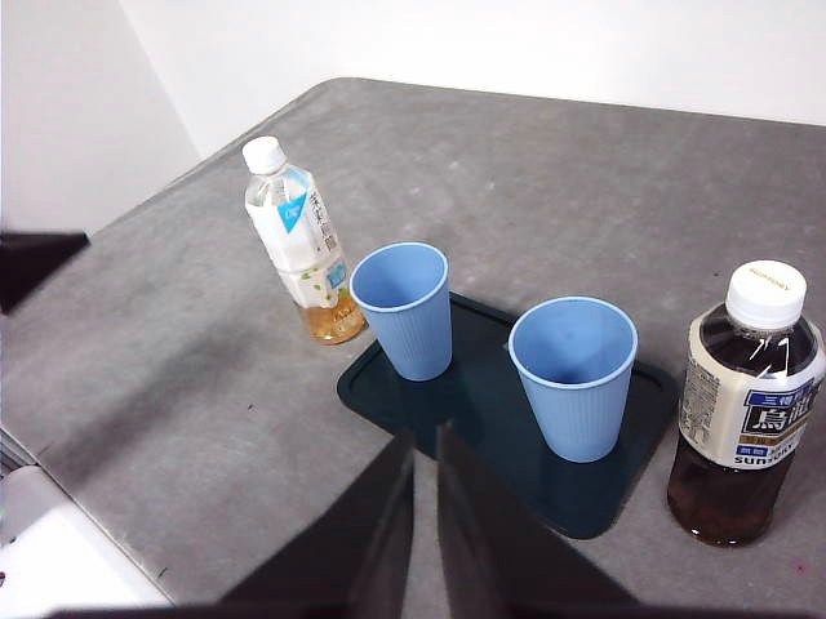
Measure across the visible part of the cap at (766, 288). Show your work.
Real span ≈ 3.3 cm
Endpoints: (759, 327), (773, 260)
Span in the image = √((773 - 759)² + (327 - 260)²) = 68 px
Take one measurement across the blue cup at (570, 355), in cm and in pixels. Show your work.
Real span ≈ 11.7 cm
Endpoints: (551, 449), (582, 297)
Span in the image = √((582 - 551)² + (449 - 297)²) = 155 px
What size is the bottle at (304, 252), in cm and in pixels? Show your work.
Real span ≈ 21.2 cm
Endpoints: (256, 138), (342, 341)
Span in the image = √((342 - 256)² + (341 - 138)²) = 220 px
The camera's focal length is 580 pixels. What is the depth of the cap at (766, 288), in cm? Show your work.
Distance = focal length · real span / span in the image = 580 · 3.3 / 68 = 28.1 cm
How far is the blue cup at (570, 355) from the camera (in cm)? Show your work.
Distance = focal length · real span / span in the image = 580 · 11.7 / 155 = 43.8 cm
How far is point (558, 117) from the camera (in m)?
0.81
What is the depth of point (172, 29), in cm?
131.7
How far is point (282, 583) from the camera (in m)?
0.07
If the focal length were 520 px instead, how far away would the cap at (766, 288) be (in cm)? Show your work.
Distance = focal length · real span / span in the image = 520 · 3.3 / 68 = 25.2 cm
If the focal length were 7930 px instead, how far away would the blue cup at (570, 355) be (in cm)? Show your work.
Distance = focal length · real span / span in the image = 7930 · 11.7 / 155 = 598.6 cm
